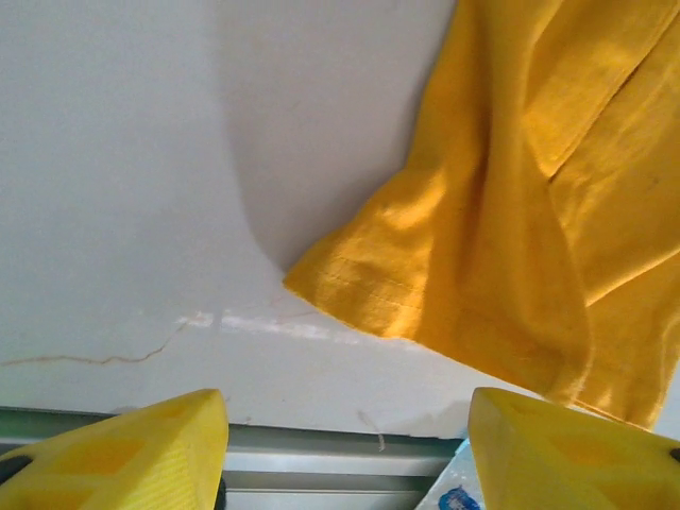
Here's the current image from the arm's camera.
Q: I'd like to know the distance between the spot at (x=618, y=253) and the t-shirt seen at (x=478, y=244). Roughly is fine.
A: The segment joining the spot at (x=618, y=253) and the t-shirt seen at (x=478, y=244) has a length of 7 cm.
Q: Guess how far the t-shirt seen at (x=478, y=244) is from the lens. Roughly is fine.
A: The t-shirt seen at (x=478, y=244) lies at roughly 16 cm from the camera.
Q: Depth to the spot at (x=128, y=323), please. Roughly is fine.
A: The spot at (x=128, y=323) sits 14 cm from the camera.
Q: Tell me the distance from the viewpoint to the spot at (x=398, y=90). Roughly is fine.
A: Measured from the camera, the spot at (x=398, y=90) is 15 cm away.
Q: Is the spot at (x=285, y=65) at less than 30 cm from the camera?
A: Yes.
